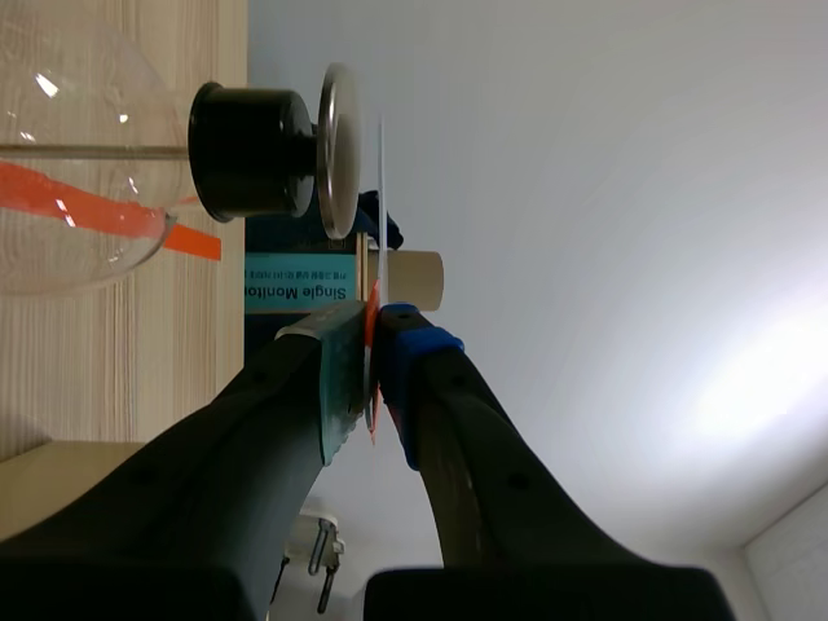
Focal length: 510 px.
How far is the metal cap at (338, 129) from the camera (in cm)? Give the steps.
True size ≈ 4.7 cm
Edge pixels: (338, 64), (338, 239)
Size in pixels = 239 - 64 = 175 px
Distance from the camera = focal length · true size / size in pixels = 510 · 4.7 / 175 = 13.7 cm
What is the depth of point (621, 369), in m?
1.429
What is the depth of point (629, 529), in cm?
225.8
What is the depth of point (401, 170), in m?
0.993
